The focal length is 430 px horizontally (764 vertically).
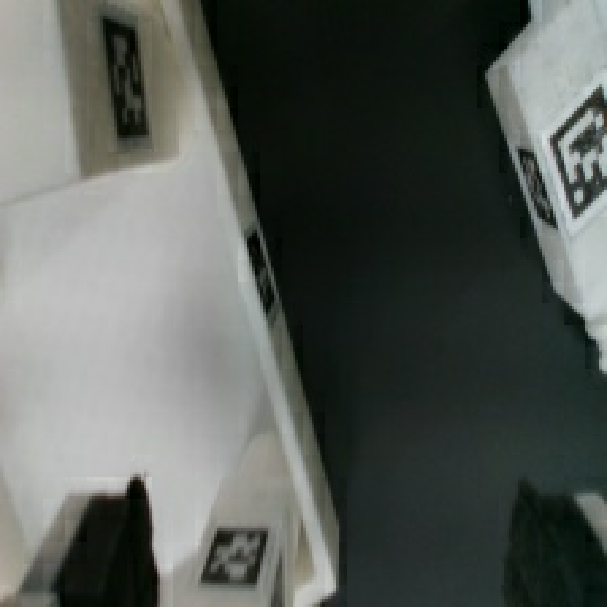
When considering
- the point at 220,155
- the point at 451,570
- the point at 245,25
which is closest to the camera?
the point at 220,155

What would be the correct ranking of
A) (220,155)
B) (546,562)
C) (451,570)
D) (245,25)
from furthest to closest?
(451,570) → (245,25) → (220,155) → (546,562)

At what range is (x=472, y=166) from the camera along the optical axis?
0.189 meters

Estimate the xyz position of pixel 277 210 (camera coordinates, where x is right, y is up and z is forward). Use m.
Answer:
(-0.014, 0.023, 0.199)

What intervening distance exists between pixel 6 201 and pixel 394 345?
0.498 ft

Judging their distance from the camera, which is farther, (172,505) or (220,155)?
(172,505)

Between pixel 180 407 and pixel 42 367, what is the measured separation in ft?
0.235

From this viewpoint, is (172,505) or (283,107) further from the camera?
(172,505)

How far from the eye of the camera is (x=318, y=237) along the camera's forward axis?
199 mm

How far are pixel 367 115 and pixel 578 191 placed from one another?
0.083 meters

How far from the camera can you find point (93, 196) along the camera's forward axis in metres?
0.202

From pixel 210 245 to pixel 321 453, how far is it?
0.078 metres

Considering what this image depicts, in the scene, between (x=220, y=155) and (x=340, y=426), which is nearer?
(x=220, y=155)

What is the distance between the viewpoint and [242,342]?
0.669ft

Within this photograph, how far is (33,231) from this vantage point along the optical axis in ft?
0.680

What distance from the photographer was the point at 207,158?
0.551 ft

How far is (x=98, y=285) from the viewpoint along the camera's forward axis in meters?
0.208

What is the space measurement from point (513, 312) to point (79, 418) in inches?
8.34

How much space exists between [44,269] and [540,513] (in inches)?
8.56

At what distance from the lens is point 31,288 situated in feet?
0.693

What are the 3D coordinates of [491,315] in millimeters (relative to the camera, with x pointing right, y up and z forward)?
(84, -4, 196)

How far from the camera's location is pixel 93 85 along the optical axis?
0.116m

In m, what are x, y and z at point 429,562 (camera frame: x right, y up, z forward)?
(0.060, -0.074, 0.213)
